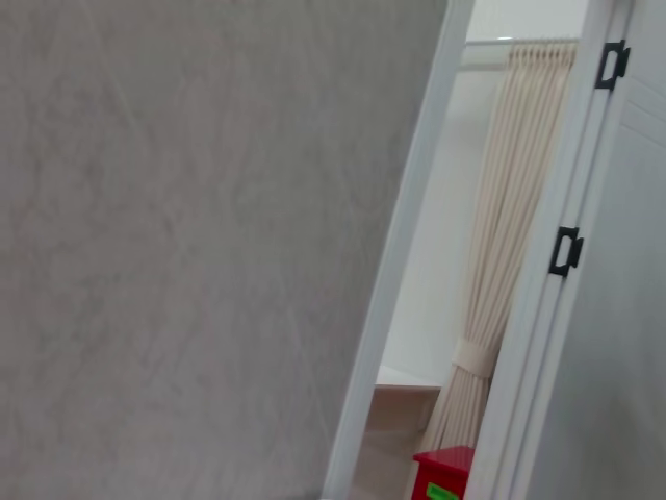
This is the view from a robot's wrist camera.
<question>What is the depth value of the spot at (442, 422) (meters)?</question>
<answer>1.795 meters</answer>
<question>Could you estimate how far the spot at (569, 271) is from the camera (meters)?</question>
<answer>1.281 meters</answer>
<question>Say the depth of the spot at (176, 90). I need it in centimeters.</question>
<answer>57.6 centimeters</answer>
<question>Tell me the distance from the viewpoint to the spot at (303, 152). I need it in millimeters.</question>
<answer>723 millimeters</answer>
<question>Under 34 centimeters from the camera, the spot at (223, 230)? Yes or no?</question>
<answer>no</answer>
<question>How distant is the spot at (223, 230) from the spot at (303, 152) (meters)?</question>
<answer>0.140 meters</answer>
